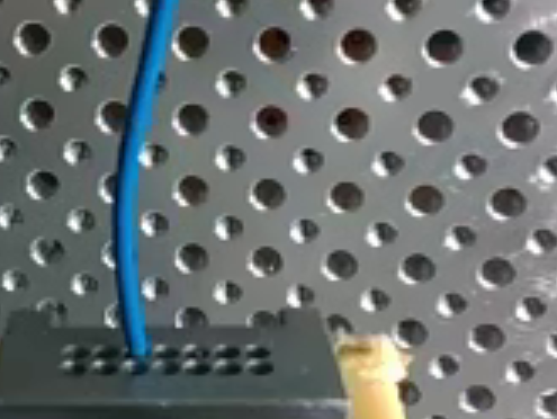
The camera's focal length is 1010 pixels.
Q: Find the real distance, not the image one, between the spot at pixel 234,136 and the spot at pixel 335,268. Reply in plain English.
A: Straight-line distance, the spot at pixel 234,136 to the spot at pixel 335,268: 49 millimetres.
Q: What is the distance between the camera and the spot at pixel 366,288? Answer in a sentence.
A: In camera coordinates, the spot at pixel 366,288 has a depth of 288 millimetres.
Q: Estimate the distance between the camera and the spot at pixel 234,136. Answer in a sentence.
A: The spot at pixel 234,136 lies at roughly 270 millimetres from the camera.
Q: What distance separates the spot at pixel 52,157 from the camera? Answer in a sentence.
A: Looking through the camera, the spot at pixel 52,157 is about 272 millimetres away.
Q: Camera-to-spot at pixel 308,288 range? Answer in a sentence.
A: By my estimate, the spot at pixel 308,288 is 290 millimetres from the camera.
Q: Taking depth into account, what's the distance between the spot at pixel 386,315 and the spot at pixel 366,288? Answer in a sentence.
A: The distance from the spot at pixel 386,315 to the spot at pixel 366,288 is 11 millimetres.
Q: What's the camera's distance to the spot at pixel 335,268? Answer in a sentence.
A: Along the camera's viewing axis, the spot at pixel 335,268 is 290 millimetres out.
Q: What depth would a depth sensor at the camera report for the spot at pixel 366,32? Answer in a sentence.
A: The spot at pixel 366,32 is at a depth of 258 millimetres.
